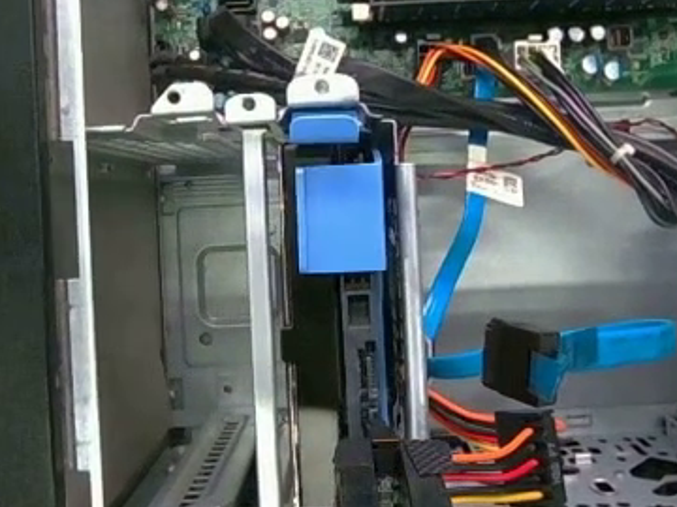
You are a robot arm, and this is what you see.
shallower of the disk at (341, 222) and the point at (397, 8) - The disk at (341, 222).
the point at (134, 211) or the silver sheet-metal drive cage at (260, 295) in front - The silver sheet-metal drive cage at (260, 295).
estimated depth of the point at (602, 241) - 338 millimetres.
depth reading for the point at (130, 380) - 270 millimetres.
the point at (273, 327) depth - 187 millimetres.
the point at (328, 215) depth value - 181 millimetres.
